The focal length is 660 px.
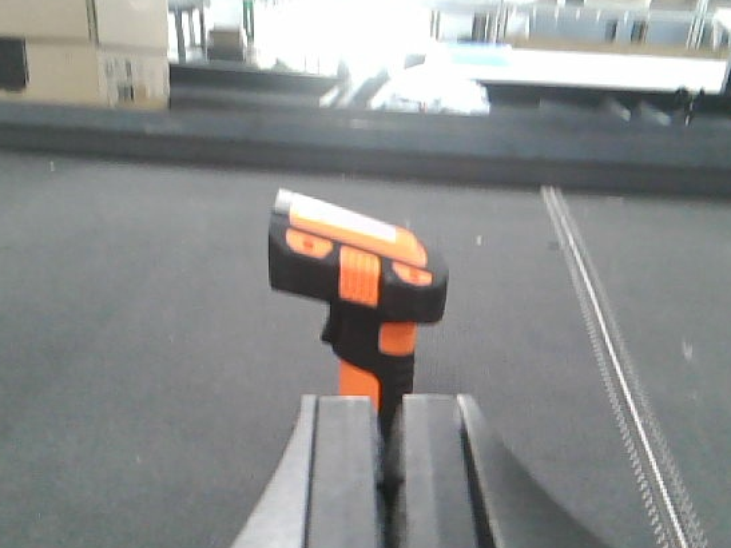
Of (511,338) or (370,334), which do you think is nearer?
(370,334)

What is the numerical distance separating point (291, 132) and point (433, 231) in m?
0.294

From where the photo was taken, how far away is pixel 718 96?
1724mm

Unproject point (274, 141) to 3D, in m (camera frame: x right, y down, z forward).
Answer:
(-0.132, -0.193, 0.968)

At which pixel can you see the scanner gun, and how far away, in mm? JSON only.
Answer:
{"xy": [358, 282], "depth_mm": 332}

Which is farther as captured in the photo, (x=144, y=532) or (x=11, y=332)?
(x=11, y=332)

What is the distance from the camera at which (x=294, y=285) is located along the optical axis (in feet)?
1.085

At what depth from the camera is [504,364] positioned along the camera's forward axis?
1.795ft

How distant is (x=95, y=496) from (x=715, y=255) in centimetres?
66.9

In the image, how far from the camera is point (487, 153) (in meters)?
0.928

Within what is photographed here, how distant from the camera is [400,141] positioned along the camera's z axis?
0.940 m

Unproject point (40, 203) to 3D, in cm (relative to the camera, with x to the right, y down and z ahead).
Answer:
(-40.3, -8.7, 84.3)

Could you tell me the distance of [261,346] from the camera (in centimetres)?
56.1

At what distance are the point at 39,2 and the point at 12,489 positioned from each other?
77.8cm

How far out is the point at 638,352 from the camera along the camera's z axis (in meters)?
0.567

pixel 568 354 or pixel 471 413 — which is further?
pixel 568 354

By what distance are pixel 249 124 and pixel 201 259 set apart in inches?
12.68

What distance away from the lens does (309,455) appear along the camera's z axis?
0.098m
